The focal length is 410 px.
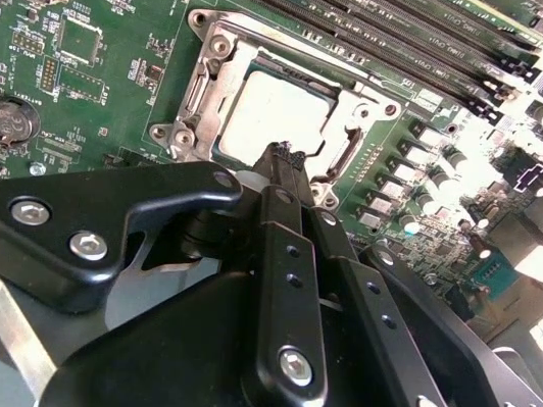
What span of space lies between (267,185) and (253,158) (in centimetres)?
6.6

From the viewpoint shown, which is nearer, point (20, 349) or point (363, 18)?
point (20, 349)

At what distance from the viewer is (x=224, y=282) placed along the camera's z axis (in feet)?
0.280

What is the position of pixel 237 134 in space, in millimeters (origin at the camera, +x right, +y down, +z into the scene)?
(-16, -32, 185)

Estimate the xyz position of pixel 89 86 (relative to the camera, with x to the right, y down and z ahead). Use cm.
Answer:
(-8.4, -5.4, 18.0)

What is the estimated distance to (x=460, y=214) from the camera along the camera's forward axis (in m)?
0.222

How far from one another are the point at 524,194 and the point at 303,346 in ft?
0.641

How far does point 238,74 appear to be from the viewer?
17.1cm

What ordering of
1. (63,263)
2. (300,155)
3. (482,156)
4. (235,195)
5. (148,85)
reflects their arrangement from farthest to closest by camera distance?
1. (482,156)
2. (148,85)
3. (300,155)
4. (235,195)
5. (63,263)

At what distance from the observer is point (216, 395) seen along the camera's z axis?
0.062 meters

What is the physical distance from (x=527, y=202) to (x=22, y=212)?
0.763ft

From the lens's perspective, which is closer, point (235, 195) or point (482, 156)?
point (235, 195)

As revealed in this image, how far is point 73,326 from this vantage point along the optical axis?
6.8 cm

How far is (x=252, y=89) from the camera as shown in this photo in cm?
17.4

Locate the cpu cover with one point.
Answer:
(231, 49)

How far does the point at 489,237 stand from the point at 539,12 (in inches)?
4.52

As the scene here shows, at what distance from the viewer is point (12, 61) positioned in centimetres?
17.3

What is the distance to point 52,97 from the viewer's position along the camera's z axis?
18.3cm
